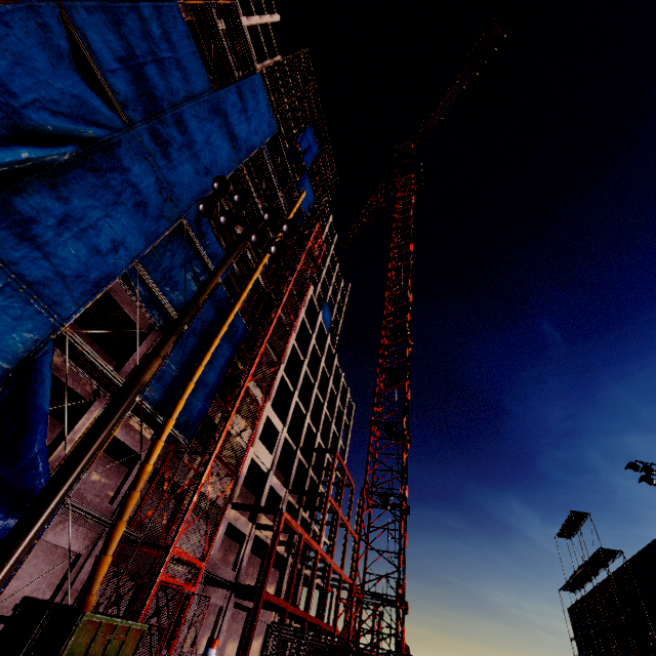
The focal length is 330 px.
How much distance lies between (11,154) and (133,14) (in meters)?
9.99

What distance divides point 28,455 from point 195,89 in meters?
18.7

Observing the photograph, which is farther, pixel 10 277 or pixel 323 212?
pixel 323 212

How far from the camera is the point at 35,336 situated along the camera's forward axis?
398 inches

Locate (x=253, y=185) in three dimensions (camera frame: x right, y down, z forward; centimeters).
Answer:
(-699, -1345, 3086)

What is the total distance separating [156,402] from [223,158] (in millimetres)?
14792

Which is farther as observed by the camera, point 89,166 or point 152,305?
point 152,305

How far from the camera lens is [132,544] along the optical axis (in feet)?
45.1

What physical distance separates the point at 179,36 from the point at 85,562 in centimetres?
2466

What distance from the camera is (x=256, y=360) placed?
20203 millimetres

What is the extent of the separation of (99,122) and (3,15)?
3219mm

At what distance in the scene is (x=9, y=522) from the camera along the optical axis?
29.9ft

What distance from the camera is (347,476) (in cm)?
3469

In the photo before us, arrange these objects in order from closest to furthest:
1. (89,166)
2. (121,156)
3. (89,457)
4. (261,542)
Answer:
(89,457), (89,166), (121,156), (261,542)

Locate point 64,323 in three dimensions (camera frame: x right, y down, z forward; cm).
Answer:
(-878, -15, 1091)

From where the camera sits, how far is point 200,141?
709 inches

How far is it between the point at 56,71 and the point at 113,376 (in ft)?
34.8

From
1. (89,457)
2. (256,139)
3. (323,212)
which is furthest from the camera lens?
(323,212)

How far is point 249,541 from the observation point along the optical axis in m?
23.4

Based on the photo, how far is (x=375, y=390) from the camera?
26.3 metres

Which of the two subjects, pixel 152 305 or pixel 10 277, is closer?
pixel 10 277

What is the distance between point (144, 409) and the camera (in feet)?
47.0

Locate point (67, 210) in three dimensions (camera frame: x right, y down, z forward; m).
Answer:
(-8.90, -4.01, 11.20)
